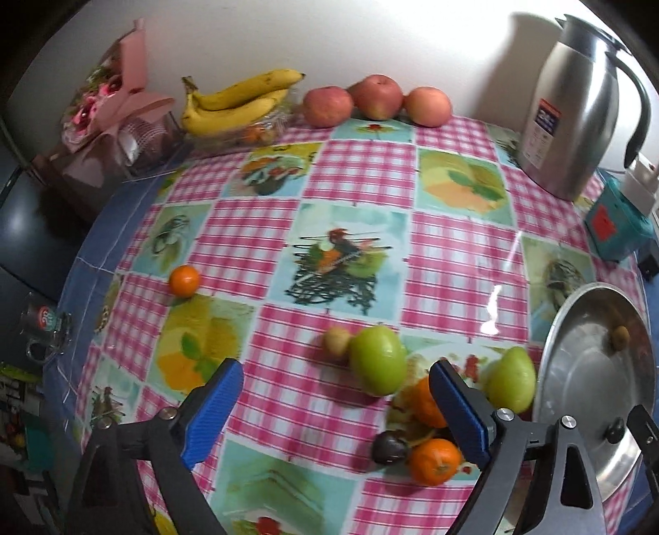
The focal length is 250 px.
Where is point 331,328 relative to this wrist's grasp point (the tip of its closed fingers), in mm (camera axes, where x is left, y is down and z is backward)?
(2, -6, -58)

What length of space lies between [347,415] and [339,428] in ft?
0.041

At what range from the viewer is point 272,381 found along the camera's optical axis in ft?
0.646

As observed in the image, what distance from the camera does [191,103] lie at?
0.295 meters

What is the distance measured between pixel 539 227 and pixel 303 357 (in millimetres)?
291

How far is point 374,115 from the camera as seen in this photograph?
1.042ft

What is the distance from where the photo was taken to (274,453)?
0.170 metres

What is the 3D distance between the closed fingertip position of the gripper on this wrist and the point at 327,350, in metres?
0.055

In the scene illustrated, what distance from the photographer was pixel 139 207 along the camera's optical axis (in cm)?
35.1

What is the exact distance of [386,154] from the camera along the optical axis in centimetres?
28.5

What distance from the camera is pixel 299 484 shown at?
0.157 metres

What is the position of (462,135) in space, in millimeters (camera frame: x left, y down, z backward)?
(-194, -234, -294)

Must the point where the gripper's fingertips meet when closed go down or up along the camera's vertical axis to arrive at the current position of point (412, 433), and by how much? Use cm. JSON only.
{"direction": "down", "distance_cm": 7.5}

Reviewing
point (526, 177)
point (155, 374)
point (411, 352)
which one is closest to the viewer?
point (411, 352)

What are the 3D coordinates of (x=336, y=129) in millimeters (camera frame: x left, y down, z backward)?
(-4, -247, -333)

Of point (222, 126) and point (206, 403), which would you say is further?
point (222, 126)

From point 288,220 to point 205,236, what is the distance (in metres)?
0.110

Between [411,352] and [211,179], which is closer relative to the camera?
[411,352]

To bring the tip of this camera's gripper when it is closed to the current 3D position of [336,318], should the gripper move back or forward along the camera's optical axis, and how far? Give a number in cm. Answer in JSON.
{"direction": "forward", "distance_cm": 8.1}

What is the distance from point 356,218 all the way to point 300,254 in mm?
68

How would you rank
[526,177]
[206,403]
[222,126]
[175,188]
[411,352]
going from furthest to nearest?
[175,188]
[222,126]
[526,177]
[411,352]
[206,403]

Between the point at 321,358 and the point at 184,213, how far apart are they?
282mm

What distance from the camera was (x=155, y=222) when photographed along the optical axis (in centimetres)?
31.5

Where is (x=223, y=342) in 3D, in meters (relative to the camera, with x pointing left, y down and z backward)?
(0.103, 0.049, -0.218)

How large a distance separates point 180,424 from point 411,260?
8.33 inches

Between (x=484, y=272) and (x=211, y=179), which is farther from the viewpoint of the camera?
(x=211, y=179)

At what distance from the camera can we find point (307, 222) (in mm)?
257
